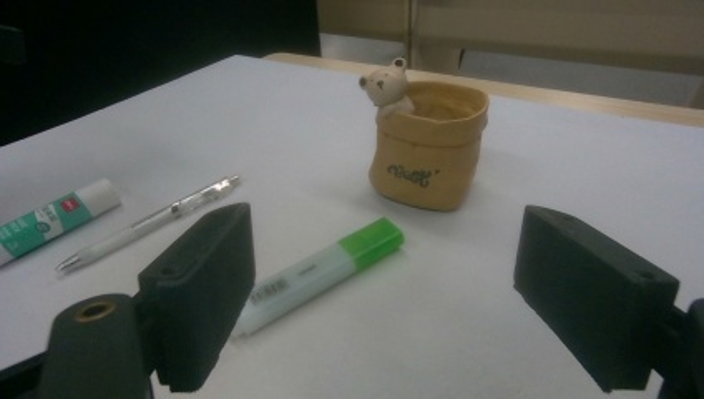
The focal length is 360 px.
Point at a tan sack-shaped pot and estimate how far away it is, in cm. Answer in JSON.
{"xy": [429, 138], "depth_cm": 23.7}
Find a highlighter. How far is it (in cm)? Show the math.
Pixel: (294, 286)
Opposite edges: (303, 259), (321, 291)
Size in pixels = sqrt((321 - 303)^2 + (291 - 259)^2) = 37 px
Actual size ≈ 2.3 cm
Depth = focal length * actual size / size in pixels = 360 * 2.3 / 37 = 22.4 cm
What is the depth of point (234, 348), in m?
0.202
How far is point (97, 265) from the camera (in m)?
0.260
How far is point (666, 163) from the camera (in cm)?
30.2
